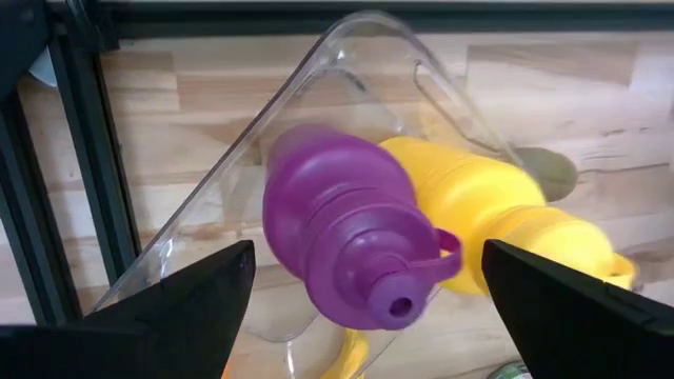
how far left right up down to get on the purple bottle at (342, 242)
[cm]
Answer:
left by 0.9 cm, then up by 0.5 cm
